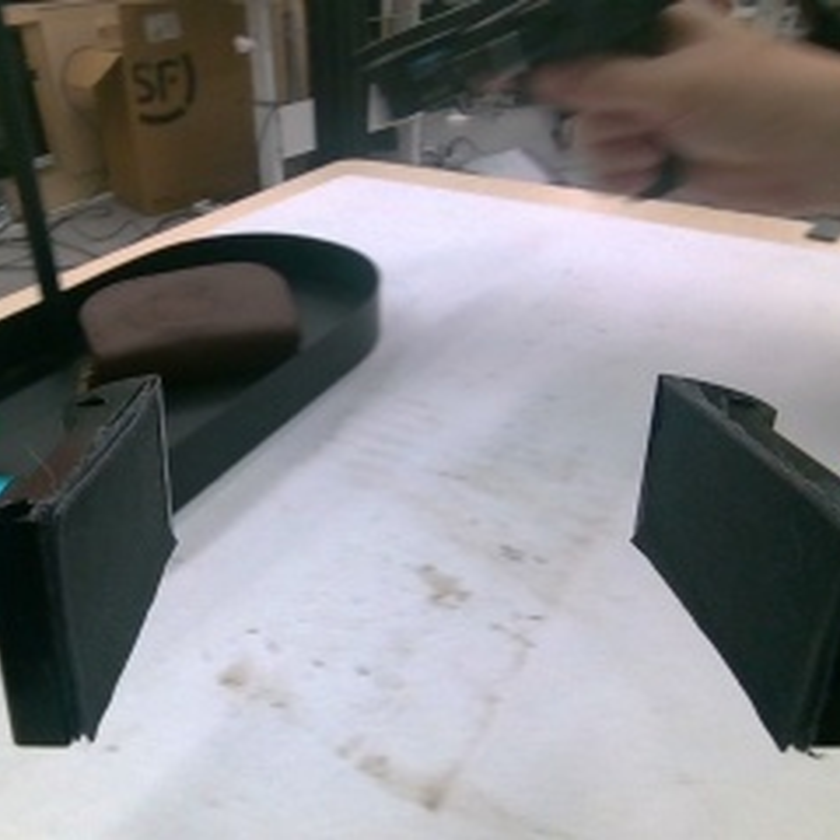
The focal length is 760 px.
What's the grasp width for the brown pouch at x=194, y=323? (Unit: inches)
4
How far does the camera sit from the brown pouch at x=194, y=323? (Unit: inches)
15
